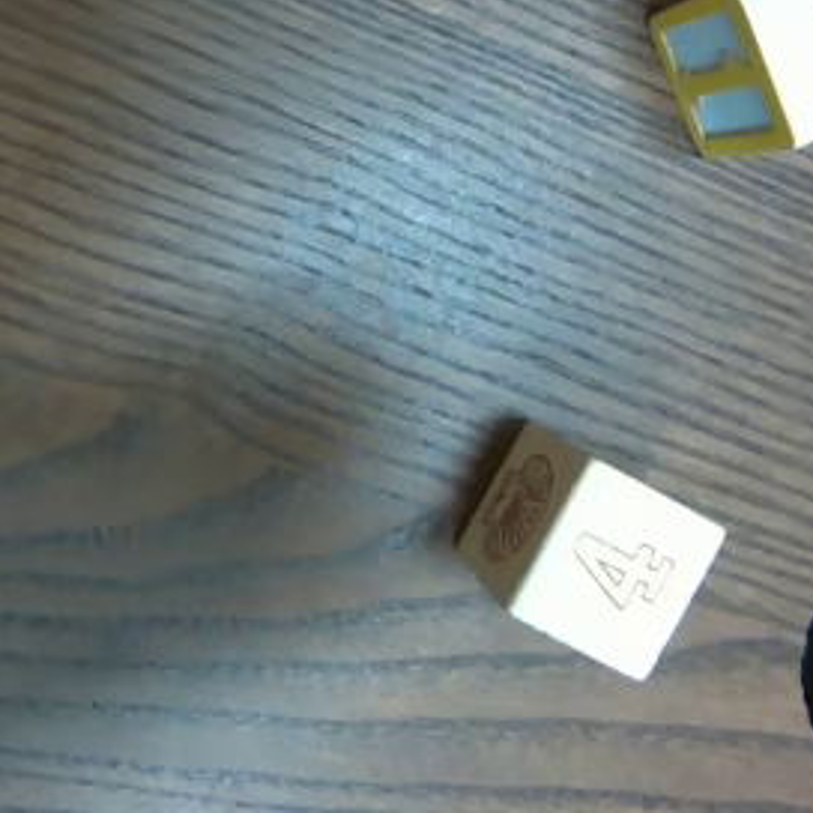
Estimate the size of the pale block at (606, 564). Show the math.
Physical span: about 3.8 cm
Opposite edges: (486, 499), (685, 608)
Span in the image = sqrt((685 - 486)^2 + (608 - 499)^2) = 227 px
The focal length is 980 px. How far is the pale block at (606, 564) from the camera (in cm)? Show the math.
Depth = focal length * physical span / span in the image = 980 * 3.8 / 227 = 16.4 cm
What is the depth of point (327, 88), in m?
0.181
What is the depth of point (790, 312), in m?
0.198
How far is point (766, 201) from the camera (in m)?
0.195
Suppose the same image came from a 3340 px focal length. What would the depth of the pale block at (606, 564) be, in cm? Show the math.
Depth = focal length * physical span / span in the image = 3340 * 3.8 / 227 = 55.9 cm
